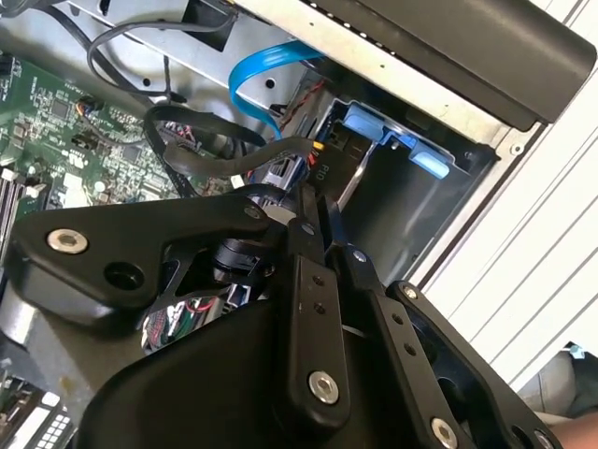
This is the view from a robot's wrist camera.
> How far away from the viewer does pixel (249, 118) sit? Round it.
The z-distance from the camera to pixel (249, 118) is 29 cm.
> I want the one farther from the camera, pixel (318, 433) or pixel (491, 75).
Measured from the camera, the farther of pixel (318, 433) and pixel (491, 75) is pixel (491, 75).
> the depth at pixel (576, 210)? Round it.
Measured from the camera, pixel (576, 210) is 32 cm away.
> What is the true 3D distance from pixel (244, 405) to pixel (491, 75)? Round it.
A string stretched from pixel (244, 405) to pixel (491, 75) would measure 13 cm.
